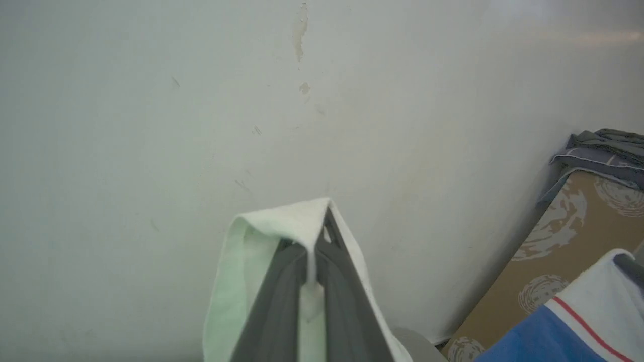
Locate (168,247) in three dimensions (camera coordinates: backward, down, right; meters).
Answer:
(-0.411, 0.120, -0.252)

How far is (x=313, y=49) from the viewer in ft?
1.255

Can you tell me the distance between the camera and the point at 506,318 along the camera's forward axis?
2.724 feet

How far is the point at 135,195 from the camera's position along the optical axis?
0.357 meters

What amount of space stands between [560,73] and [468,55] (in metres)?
0.419

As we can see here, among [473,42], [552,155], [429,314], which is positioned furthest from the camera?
[429,314]

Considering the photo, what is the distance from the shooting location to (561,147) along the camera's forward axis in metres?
0.852

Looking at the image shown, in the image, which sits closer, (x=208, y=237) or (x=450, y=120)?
(x=208, y=237)

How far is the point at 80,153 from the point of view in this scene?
0.306m

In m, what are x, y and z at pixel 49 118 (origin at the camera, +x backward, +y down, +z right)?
(-0.279, -0.068, -0.321)

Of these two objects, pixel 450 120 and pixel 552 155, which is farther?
pixel 552 155

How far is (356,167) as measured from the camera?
0.511m

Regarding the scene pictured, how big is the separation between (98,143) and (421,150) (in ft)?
1.901

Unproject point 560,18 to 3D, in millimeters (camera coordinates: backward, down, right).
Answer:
(-590, -402, 612)

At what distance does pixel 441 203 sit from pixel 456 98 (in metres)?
0.286

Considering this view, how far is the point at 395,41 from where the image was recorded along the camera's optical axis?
0.438 m

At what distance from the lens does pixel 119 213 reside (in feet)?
1.171

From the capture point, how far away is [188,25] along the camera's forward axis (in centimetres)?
30.5

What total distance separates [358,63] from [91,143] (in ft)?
1.328

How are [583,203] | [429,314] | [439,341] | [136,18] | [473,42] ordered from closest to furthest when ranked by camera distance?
[136,18], [473,42], [583,203], [429,314], [439,341]

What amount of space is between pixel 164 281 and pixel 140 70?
0.349 m

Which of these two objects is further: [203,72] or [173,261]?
[173,261]

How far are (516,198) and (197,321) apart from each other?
103.4 cm
